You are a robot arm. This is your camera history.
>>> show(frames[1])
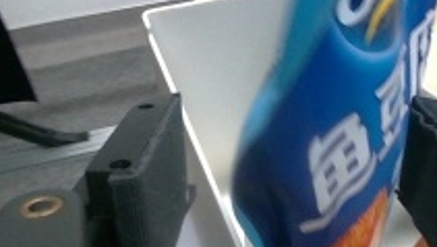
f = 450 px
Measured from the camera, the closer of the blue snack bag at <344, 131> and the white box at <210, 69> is the blue snack bag.
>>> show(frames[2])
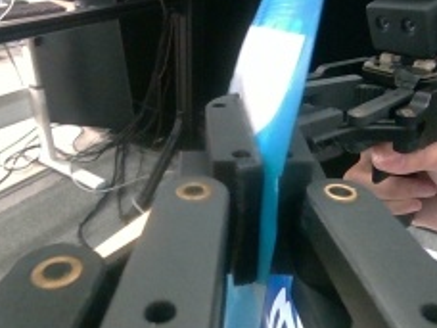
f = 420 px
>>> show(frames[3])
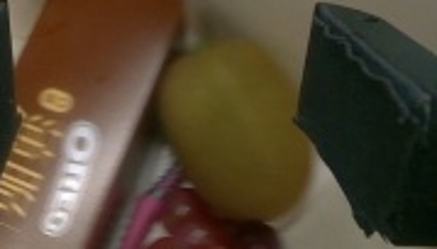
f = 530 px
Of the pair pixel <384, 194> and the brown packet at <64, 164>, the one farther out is the brown packet at <64, 164>.
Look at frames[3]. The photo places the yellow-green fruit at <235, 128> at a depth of 18.6 centimeters.
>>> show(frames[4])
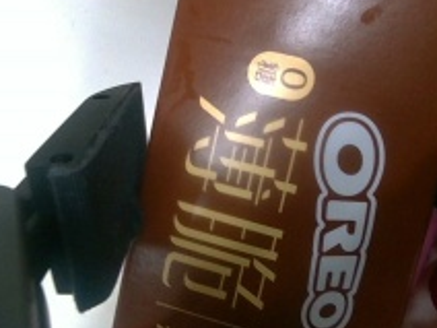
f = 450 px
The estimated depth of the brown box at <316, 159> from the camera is 8.7 centimeters.
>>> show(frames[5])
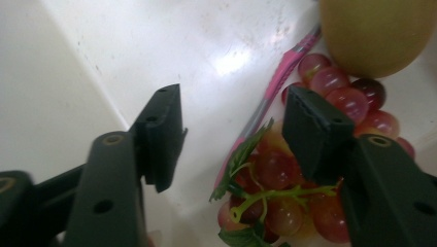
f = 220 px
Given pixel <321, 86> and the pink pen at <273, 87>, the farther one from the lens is the pink pen at <273, 87>.
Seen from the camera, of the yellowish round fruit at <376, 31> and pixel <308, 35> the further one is pixel <308, 35>.
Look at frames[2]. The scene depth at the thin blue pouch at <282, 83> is 9.0 centimeters.
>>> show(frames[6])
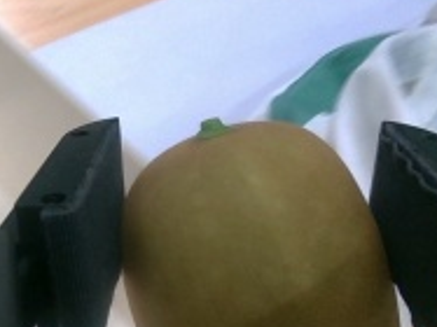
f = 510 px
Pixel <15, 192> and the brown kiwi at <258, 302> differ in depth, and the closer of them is the brown kiwi at <258, 302>.
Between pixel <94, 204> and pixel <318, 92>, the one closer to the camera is pixel <94, 204>.
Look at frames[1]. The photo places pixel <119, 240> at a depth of 8.2 centimeters.
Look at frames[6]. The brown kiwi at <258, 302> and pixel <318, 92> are 25.8 centimeters apart.
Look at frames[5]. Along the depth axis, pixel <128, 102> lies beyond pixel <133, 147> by 10.1 centimeters.
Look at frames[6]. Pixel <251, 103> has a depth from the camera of 38.6 centimeters.
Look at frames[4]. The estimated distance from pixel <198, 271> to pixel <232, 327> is 1.4 centimeters.
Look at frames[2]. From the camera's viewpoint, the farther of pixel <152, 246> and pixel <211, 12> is pixel <211, 12>.
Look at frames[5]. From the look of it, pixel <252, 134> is 16.4 centimeters from the camera.
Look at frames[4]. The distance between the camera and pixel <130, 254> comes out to 9.9 centimeters.
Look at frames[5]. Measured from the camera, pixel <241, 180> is 13.9 centimeters away.
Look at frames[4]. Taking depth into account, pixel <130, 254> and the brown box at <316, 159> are 4.5 centimeters apart.
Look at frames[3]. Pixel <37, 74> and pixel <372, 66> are 13.5 centimeters apart.
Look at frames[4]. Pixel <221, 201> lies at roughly 9.2 centimeters from the camera.
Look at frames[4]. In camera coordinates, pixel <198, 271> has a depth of 9.5 centimeters.
